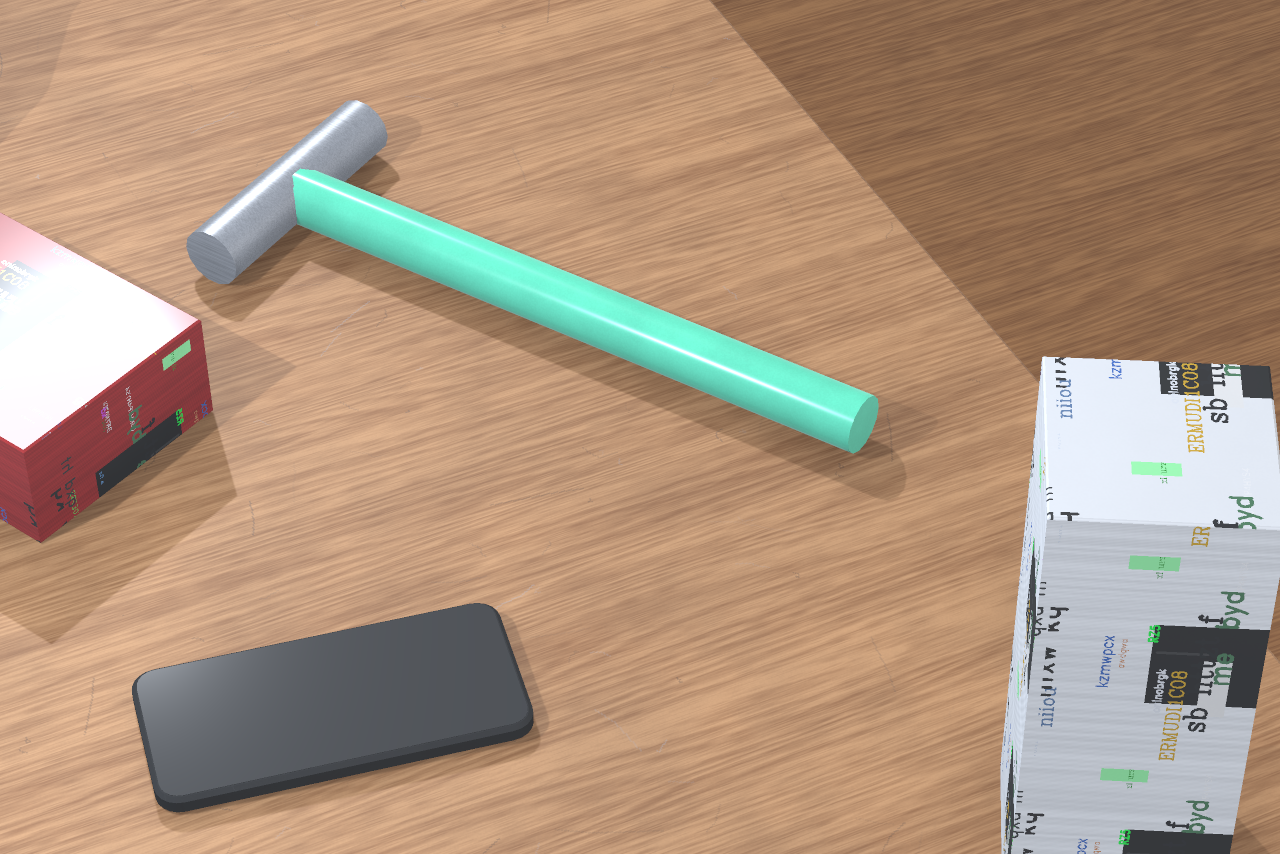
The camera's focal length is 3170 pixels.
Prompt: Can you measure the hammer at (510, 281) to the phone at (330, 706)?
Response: 0.8 ft

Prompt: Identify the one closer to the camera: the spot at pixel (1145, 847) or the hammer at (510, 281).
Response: The spot at pixel (1145, 847)

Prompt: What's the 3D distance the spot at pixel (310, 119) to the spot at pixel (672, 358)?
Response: 0.8 ft

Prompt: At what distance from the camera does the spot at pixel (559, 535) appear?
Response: 4.1 ft

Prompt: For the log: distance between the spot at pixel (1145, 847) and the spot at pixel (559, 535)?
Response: 0.9 ft

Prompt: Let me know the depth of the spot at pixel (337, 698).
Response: 3.8 ft

